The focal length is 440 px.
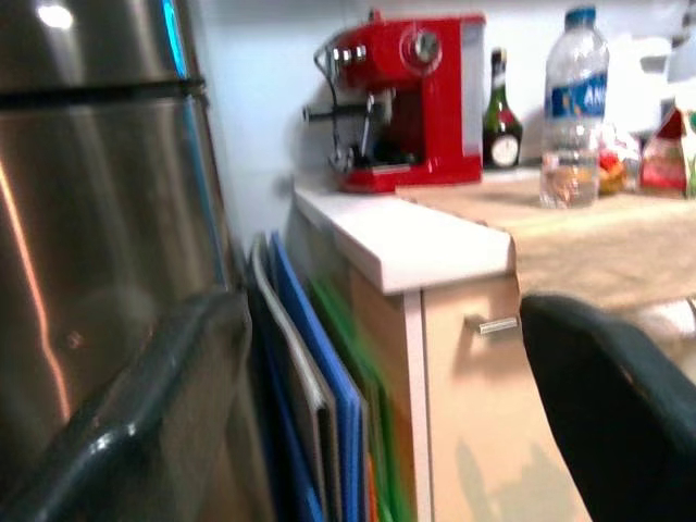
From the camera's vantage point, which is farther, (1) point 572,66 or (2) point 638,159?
(2) point 638,159

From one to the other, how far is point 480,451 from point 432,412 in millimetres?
94

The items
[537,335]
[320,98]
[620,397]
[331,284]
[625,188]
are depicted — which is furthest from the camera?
[320,98]

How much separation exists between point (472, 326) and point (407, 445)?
164 millimetres

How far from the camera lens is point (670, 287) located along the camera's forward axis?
49.7 centimetres

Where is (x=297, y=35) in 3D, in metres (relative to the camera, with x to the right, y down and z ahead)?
(-0.107, -0.440, 0.866)

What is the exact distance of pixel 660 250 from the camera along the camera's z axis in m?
0.477

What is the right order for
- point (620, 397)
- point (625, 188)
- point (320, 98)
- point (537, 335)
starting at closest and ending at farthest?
point (620, 397), point (537, 335), point (625, 188), point (320, 98)

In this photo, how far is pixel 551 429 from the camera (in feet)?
0.300

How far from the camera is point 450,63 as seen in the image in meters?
0.737

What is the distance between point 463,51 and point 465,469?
0.636 meters

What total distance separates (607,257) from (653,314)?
13.5 cm

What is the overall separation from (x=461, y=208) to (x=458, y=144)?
24.8cm

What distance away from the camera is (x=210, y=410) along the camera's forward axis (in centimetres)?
7.8

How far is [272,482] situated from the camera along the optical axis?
1.373 ft

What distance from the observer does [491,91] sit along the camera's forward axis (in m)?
0.920

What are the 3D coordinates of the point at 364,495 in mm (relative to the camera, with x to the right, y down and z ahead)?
(11, 197, 372)

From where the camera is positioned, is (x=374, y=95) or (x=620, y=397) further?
(x=374, y=95)

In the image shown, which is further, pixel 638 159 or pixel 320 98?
pixel 320 98

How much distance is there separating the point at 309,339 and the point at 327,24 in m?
0.682

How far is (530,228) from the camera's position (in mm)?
432

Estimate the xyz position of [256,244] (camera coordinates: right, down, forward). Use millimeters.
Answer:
(-191, -33, 889)

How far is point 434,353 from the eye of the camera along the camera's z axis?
46.4cm
